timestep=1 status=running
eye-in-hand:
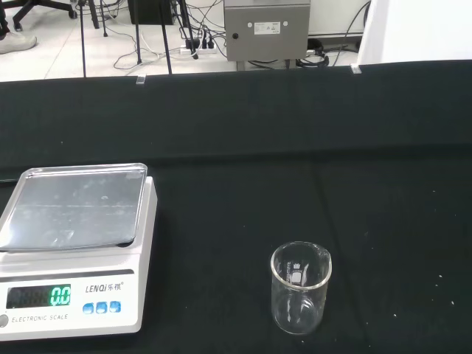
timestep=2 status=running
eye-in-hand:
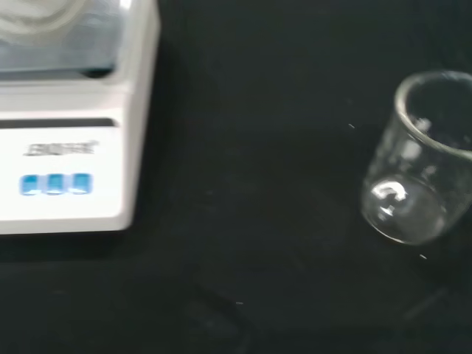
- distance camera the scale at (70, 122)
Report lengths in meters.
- Approximately 0.279 m
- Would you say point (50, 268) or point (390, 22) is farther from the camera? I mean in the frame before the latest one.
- Point (390, 22)
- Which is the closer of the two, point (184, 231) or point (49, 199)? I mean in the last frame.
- Point (49, 199)
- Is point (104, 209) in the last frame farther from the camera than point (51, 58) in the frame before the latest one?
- No
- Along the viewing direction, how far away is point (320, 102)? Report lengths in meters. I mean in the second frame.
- Approximately 0.385 m
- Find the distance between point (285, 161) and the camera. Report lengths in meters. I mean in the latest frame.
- Approximately 0.343 m
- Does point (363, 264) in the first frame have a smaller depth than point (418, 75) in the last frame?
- No
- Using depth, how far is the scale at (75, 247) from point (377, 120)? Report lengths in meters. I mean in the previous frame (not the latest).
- Approximately 0.621 m
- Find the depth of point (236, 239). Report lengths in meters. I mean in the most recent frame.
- Approximately 0.300 m
